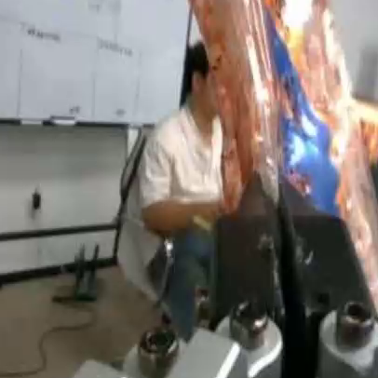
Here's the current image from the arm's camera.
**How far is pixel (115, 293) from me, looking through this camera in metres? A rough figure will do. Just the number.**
3.2

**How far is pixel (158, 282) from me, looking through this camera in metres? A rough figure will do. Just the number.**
2.0

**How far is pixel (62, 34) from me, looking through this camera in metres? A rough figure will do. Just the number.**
2.8

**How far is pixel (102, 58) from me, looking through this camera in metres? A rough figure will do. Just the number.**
3.0

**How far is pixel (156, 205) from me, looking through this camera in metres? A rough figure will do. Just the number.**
1.9

